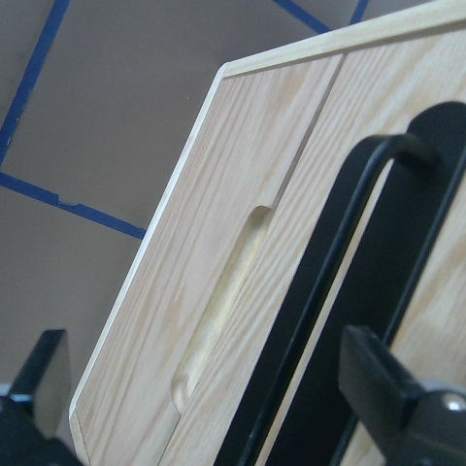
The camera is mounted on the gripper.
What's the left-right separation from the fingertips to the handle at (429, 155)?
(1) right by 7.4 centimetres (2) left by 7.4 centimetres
(1)
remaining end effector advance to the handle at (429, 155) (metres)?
0.006 metres
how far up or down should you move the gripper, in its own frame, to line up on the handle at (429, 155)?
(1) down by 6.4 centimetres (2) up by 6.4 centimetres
(2)
